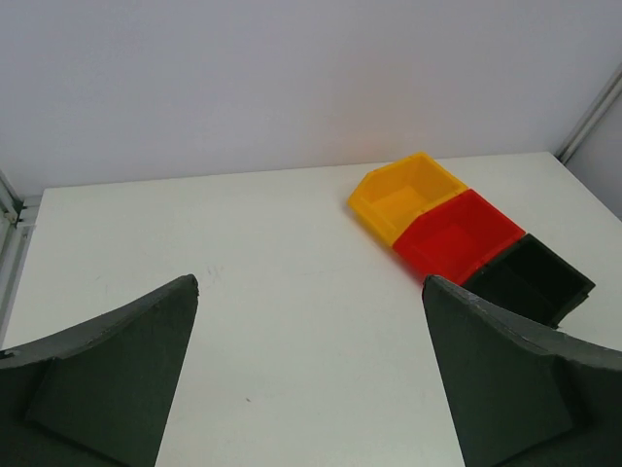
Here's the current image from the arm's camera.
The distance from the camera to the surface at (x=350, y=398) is 48.7 cm.
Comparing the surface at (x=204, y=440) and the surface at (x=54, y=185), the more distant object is the surface at (x=54, y=185).
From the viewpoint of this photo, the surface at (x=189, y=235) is 62.6 cm away.
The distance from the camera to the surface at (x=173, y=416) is 44.8 cm.
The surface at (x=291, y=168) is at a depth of 76.3 cm.
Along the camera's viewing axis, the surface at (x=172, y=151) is 66.5 cm out.
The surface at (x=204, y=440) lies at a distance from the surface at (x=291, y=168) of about 50.2 cm.
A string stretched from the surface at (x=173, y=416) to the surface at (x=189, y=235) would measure 28.2 cm.
